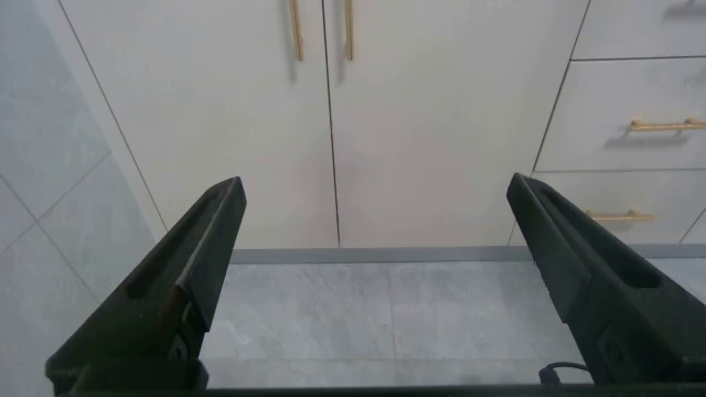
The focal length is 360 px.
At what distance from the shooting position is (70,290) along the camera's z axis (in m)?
0.60

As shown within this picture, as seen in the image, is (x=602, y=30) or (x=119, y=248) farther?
(x=119, y=248)

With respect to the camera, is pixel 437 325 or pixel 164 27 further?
pixel 437 325

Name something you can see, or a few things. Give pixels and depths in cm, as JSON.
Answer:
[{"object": "floor", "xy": [364, 320], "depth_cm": 85.9}]

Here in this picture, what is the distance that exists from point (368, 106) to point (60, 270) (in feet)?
1.94

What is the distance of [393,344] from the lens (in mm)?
808

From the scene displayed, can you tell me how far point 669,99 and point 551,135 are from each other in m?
0.21

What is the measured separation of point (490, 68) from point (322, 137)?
319 mm

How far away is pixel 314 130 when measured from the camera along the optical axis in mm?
674

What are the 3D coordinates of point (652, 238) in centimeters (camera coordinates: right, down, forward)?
(74.6, 9.2, 86.4)

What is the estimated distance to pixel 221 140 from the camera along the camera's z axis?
688 millimetres

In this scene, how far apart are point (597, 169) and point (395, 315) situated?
0.55 meters

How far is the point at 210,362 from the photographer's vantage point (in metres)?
0.79

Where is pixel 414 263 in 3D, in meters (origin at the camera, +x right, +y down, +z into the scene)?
(0.174, 0.168, 0.980)

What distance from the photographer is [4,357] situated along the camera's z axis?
19.23 inches

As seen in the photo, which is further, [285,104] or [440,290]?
[440,290]

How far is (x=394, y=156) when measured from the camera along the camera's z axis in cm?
71.0

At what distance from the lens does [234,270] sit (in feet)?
3.23
